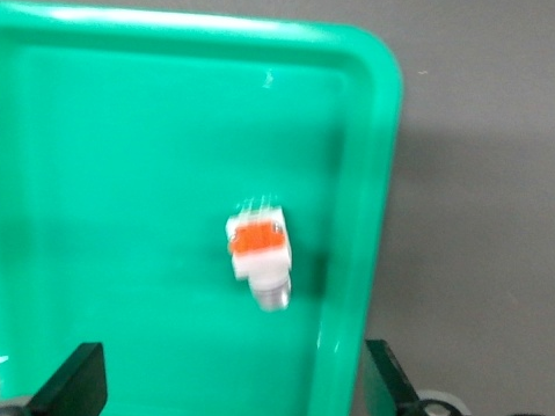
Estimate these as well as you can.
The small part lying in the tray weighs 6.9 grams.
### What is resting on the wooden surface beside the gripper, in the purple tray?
The tray is green, not purple, the surface is plain grey, and a small white and orange part lies in the tray.

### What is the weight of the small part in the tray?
The small part weighs 6.9 grams.

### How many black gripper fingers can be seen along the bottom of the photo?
Two

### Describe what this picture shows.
A small white part with an orange section and a metallic end lies in a shiny green tray on a grey surface, with dark gripper fingers at the bottom edge.

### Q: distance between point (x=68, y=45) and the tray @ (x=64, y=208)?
Around 11.0 centimetres.

